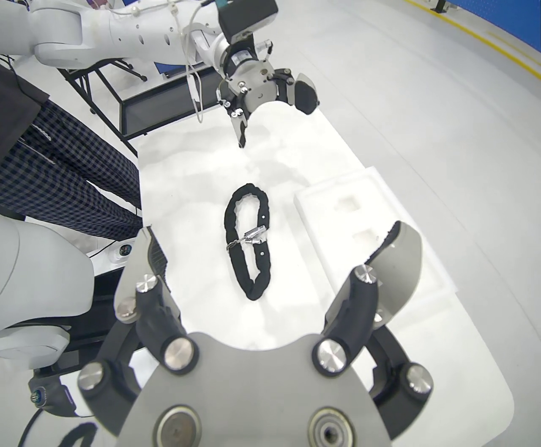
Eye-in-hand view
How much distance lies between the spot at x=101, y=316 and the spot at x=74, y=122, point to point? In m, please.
Around 0.674 m.
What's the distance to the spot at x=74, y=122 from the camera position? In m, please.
Depth: 0.611 m.
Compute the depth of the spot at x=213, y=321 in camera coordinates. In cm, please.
Looks like 41.1 cm.
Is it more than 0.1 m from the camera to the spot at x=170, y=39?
Yes
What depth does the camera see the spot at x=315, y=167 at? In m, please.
Approximately 0.542 m.
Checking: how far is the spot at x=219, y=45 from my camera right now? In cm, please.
Around 32.2 cm.
